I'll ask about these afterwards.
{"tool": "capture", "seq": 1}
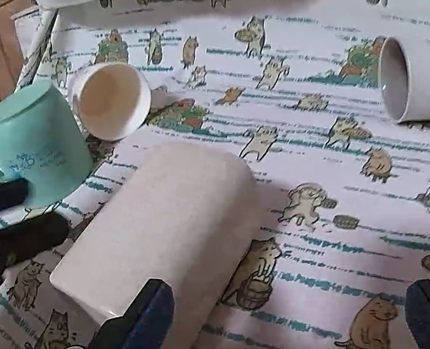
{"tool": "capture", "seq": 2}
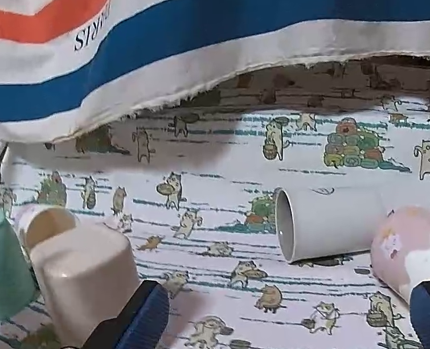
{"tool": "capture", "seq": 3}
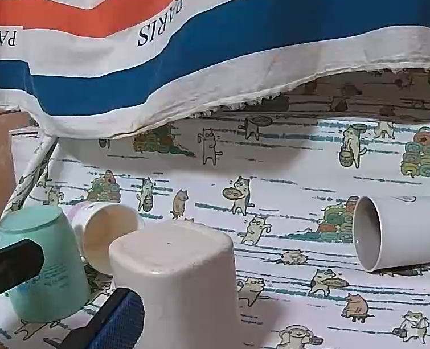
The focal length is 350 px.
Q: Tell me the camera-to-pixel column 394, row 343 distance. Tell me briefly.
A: The camera is 0.221 meters from pixel column 394, row 343.
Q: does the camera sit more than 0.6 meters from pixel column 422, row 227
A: No.
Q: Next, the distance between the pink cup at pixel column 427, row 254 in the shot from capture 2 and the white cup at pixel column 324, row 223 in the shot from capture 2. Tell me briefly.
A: They're about 0.121 meters apart.
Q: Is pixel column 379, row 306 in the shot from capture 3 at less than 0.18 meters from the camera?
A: No.
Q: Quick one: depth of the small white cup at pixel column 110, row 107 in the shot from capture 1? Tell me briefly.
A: It's about 0.354 meters away.
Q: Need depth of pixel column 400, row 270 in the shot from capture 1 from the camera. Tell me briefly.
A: The depth is 0.176 meters.
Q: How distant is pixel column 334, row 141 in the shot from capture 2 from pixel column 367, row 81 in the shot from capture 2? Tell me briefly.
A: The distance is about 0.182 meters.
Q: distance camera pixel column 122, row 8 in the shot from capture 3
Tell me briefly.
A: I'd estimate 0.497 meters.
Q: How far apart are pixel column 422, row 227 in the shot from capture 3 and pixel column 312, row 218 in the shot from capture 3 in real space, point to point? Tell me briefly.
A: It comes to 0.158 meters.
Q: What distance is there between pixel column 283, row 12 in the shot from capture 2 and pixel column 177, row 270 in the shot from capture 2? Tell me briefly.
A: About 0.311 meters apart.
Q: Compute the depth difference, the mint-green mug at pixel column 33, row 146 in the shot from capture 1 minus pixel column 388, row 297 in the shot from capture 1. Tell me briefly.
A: About 0.103 meters further away.
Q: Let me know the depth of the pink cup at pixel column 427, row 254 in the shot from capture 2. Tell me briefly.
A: It's about 0.232 meters away.
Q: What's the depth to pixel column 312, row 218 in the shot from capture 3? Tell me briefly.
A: Depth: 0.438 meters.
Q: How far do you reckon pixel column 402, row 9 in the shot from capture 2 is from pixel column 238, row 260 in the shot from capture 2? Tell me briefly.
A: They're about 0.378 meters apart.
